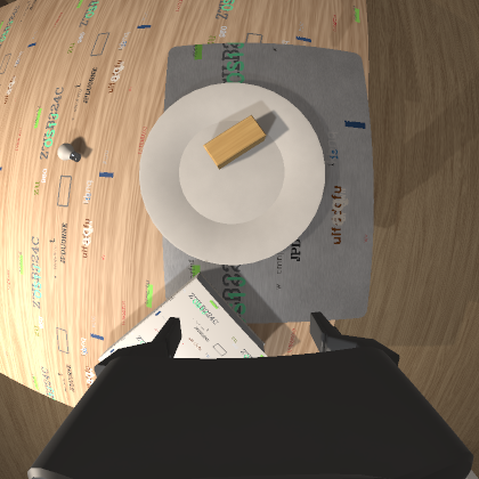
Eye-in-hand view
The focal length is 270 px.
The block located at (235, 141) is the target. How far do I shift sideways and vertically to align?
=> Left 0.8 centimeters, up 13.1 centimeters
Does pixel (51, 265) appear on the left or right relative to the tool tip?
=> Left
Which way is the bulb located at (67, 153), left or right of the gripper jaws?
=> Left
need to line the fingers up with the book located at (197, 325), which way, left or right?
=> Left
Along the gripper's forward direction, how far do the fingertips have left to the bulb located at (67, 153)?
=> ~18.2 centimeters
